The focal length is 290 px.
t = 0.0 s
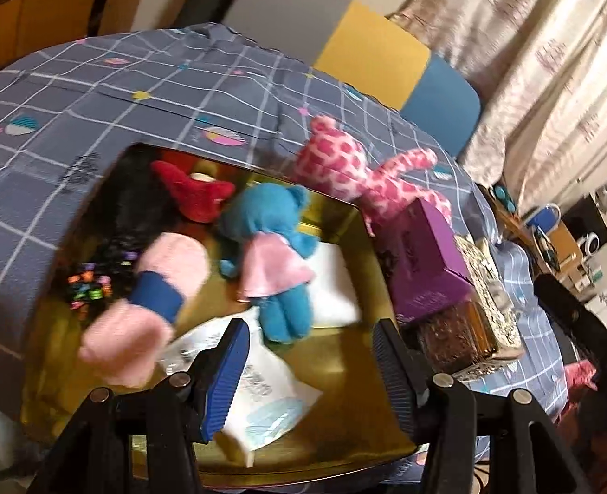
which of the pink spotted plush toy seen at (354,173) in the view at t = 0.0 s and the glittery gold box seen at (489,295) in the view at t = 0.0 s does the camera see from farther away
Of the pink spotted plush toy seen at (354,173) in the view at t = 0.0 s and the glittery gold box seen at (489,295) in the view at t = 0.0 s, the camera is farther from the pink spotted plush toy.

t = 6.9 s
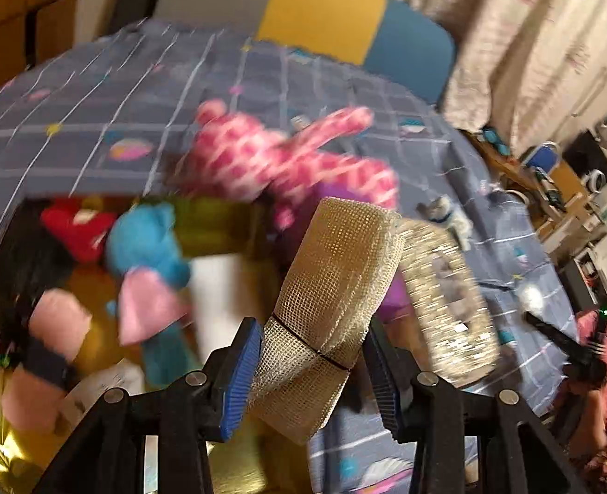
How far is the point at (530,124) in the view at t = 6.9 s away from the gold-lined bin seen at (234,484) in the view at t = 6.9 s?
distance from the point at (530,124) in the view at t = 6.9 s to the gold-lined bin seen at (234,484) in the view at t = 6.9 s is roughly 189.1 cm

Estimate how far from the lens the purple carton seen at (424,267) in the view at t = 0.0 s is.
Relative to the camera, the purple carton seen at (424,267) in the view at t = 0.0 s sits at a depth of 24.1 cm.

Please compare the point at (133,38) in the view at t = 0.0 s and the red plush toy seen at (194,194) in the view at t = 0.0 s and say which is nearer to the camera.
Measured from the camera, the closer of the point at (133,38) in the view at t = 0.0 s and the red plush toy seen at (194,194) in the view at t = 0.0 s is the red plush toy seen at (194,194) in the view at t = 0.0 s.

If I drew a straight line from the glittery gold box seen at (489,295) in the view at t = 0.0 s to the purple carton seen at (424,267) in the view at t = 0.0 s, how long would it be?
The distance separating the glittery gold box seen at (489,295) in the view at t = 0.0 s and the purple carton seen at (424,267) in the view at t = 0.0 s is roughly 10.3 cm.

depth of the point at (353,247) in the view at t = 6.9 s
The camera depth at the point at (353,247) in the view at t = 6.9 s is 11.4 cm.

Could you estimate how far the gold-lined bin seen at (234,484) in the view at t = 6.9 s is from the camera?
Relative to the camera, the gold-lined bin seen at (234,484) in the view at t = 6.9 s sits at a depth of 16.8 cm.

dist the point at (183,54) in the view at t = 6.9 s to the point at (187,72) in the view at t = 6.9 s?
Straight-line distance, the point at (183,54) in the view at t = 6.9 s to the point at (187,72) in the view at t = 6.9 s: 12.9 cm.

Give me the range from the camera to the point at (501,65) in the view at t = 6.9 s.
Measured from the camera, the point at (501,65) in the view at t = 6.9 s is 87.9 cm away.

